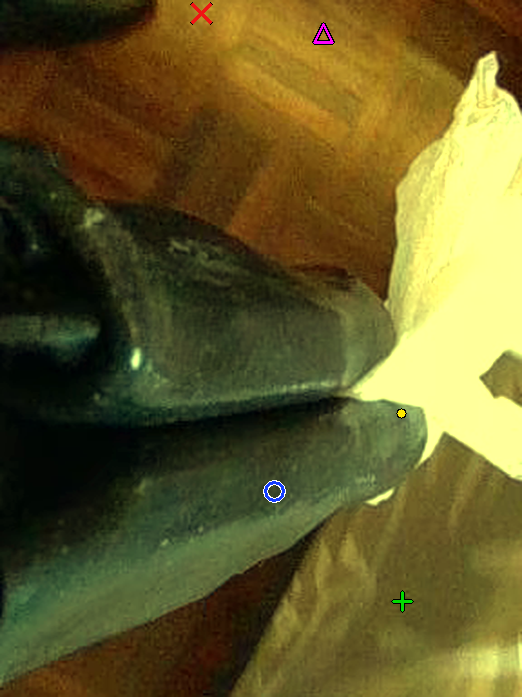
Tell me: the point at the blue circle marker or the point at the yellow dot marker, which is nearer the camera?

point at the blue circle marker

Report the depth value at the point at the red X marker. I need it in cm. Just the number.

66.6

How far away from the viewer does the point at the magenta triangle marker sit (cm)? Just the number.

65.9

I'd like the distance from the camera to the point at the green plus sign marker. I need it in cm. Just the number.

32.2

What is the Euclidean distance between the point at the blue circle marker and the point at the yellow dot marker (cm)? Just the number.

2.6

